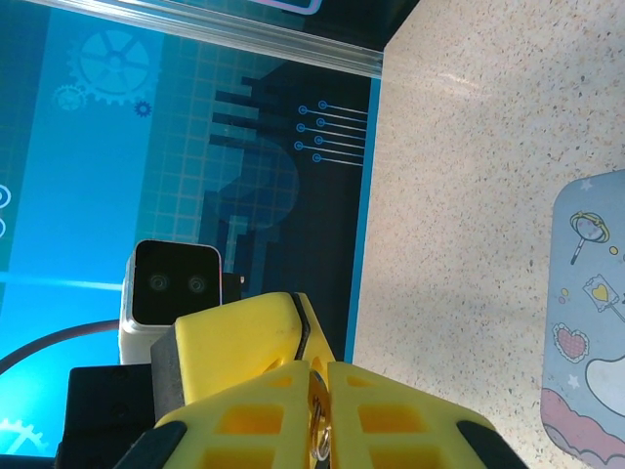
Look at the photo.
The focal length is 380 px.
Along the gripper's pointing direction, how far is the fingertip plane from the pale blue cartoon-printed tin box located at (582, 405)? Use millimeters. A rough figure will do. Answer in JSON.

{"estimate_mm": 51}

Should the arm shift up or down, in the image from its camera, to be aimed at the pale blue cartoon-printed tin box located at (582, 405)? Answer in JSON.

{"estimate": "down"}

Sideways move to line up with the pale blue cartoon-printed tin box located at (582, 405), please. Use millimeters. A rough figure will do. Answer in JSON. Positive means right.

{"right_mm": 118}

